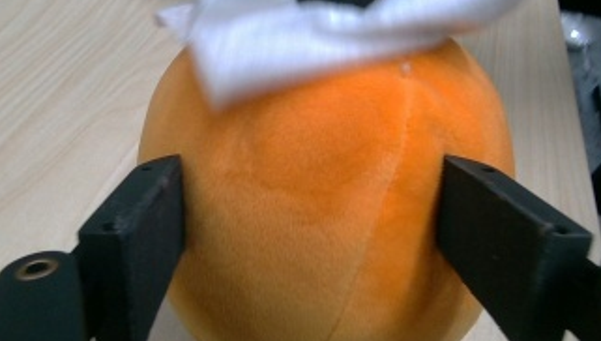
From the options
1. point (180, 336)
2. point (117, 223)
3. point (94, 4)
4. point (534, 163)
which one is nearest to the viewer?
point (117, 223)

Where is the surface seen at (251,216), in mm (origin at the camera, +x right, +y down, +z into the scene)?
(-10, 9, 83)

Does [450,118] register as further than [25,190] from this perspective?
No

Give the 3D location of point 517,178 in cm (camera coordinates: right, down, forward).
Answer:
(11.2, 0.4, 21.7)

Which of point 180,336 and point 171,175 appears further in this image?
point 180,336

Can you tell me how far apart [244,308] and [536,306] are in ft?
0.171

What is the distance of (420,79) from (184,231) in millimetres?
61

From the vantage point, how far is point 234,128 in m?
0.087

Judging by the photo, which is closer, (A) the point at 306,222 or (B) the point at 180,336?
(A) the point at 306,222

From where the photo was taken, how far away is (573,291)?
6.6 centimetres

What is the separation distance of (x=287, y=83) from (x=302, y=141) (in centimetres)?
1.4

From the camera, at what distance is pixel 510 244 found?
72 millimetres

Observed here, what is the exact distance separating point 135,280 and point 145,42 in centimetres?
22.1

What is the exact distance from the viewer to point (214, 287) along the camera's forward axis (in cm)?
8.6

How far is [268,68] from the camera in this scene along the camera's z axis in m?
0.091

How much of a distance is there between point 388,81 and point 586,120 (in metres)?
1.459

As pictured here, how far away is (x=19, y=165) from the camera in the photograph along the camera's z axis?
0.186 meters

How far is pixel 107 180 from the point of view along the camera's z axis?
0.613 ft

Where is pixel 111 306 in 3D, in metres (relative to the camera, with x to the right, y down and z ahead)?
(-0.030, 0.022, 0.063)

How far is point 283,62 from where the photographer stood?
0.300 ft

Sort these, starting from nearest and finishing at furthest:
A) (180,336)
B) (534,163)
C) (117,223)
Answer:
1. (117,223)
2. (180,336)
3. (534,163)

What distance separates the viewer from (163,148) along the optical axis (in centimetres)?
9.7
